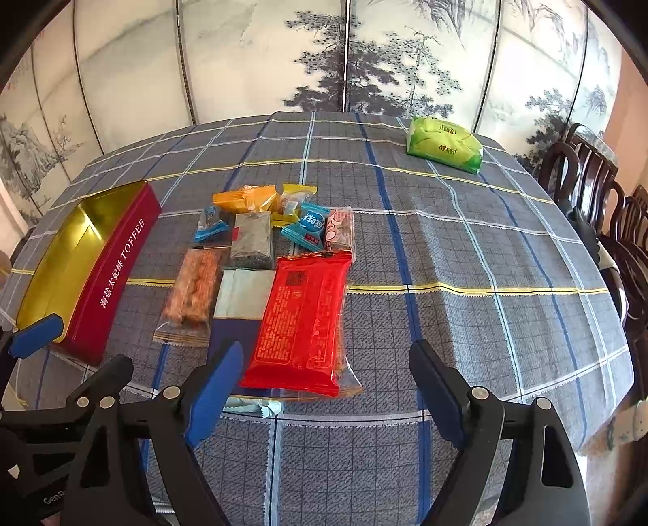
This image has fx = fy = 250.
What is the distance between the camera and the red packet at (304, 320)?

15.9 centimeters, roughly.

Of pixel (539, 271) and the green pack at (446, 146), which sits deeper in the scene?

That would be the green pack at (446, 146).

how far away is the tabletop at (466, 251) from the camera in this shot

About 24.8 centimeters.

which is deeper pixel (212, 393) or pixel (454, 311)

I'd go with pixel (454, 311).

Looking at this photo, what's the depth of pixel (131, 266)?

It's about 22.3 centimeters away.

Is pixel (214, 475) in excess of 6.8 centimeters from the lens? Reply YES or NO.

YES

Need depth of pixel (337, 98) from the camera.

It's about 59.8 centimeters away.

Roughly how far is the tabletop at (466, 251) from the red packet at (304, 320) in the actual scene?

approx 20.2 centimeters

